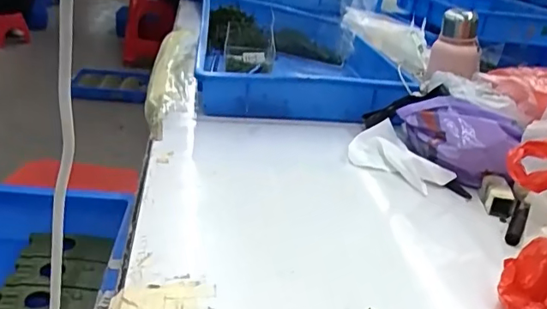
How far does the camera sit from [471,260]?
703 millimetres

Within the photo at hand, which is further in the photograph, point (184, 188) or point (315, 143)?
point (315, 143)

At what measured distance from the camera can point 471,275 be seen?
28.16 inches

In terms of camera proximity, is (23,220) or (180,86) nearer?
(23,220)

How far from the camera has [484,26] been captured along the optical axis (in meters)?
1.24

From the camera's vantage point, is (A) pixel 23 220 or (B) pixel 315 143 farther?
(B) pixel 315 143

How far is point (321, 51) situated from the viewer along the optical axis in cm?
116.8

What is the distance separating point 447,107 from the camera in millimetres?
679

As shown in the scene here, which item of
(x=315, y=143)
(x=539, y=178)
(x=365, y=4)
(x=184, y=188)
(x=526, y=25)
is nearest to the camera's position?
(x=539, y=178)

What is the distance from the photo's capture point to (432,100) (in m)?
0.70

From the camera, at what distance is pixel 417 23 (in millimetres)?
1287

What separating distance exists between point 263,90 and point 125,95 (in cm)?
188.5

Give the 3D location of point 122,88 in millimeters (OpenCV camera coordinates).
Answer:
(-719, -312, 2525)

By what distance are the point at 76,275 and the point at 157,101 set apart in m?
0.35

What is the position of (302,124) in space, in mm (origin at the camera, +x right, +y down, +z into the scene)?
(45, -47, 823)

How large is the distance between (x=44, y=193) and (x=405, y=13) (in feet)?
4.42

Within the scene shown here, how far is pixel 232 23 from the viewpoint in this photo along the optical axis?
104.4cm

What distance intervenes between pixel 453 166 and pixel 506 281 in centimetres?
25.2

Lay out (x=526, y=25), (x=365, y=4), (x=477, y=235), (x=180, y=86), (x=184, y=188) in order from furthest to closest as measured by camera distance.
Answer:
1. (x=365, y=4)
2. (x=526, y=25)
3. (x=180, y=86)
4. (x=477, y=235)
5. (x=184, y=188)

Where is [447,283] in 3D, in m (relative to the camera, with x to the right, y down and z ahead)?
(0.244, 0.181, 0.729)

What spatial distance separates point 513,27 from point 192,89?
2.719 feet

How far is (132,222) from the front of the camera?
0.54 m

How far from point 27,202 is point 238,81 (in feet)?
1.08
